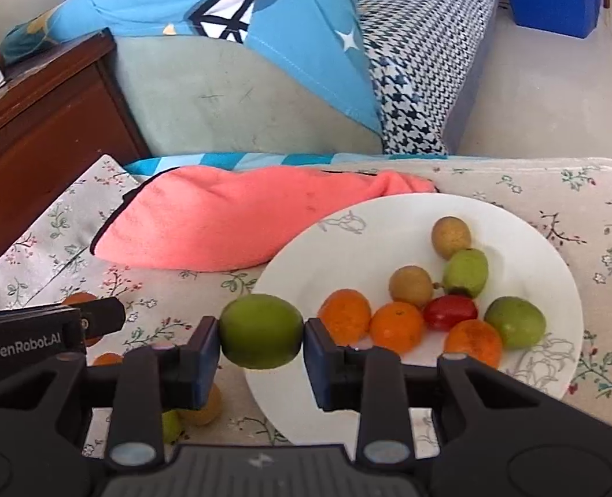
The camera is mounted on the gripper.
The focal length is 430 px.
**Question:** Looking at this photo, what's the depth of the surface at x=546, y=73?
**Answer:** 112.0 centimeters

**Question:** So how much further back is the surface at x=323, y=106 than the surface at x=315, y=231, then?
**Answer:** 8.8 centimeters

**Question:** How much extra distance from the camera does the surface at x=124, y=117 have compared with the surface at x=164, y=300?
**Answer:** 19.4 centimeters

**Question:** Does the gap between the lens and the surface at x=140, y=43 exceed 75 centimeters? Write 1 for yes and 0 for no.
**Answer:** 0

